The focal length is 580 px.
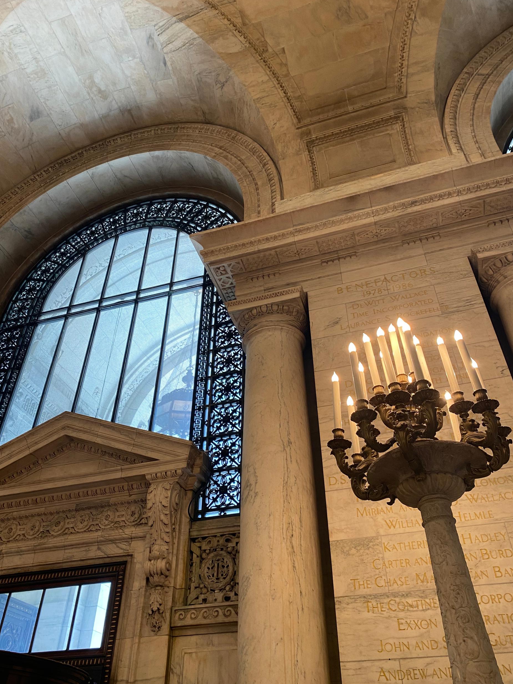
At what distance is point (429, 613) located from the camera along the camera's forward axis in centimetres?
398

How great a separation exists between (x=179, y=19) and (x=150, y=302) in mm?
4043

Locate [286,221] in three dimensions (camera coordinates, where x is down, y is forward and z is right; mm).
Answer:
(-1376, 6617, 341)

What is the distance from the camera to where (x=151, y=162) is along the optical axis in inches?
399

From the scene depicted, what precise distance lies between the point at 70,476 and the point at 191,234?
3.16 m

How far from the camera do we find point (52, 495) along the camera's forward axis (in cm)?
677

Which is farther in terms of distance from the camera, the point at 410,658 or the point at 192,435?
the point at 192,435

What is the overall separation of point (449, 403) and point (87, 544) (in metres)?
4.20

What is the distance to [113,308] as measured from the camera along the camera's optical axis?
9.30 meters

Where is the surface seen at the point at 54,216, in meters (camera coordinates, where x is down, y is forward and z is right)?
(-2.32, 10.67, -3.71)

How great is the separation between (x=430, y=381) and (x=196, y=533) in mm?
4328

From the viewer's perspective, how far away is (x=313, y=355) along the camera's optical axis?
19.0 feet

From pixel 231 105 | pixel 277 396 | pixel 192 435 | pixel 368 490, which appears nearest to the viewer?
pixel 368 490

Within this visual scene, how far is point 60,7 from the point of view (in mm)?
8514

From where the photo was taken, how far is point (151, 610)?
5.58 meters

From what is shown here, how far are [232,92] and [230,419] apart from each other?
4.84 metres

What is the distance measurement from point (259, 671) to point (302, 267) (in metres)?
4.02

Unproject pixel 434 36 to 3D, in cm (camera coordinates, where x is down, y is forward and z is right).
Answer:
(-389, 742, 227)

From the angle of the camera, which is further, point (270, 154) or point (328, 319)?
point (270, 154)

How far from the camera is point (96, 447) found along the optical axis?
6.99m

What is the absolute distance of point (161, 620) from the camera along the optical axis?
5.53 m

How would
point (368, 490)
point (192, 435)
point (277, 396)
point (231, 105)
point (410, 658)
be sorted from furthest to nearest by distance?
point (231, 105)
point (192, 435)
point (277, 396)
point (410, 658)
point (368, 490)

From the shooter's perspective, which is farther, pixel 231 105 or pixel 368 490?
pixel 231 105
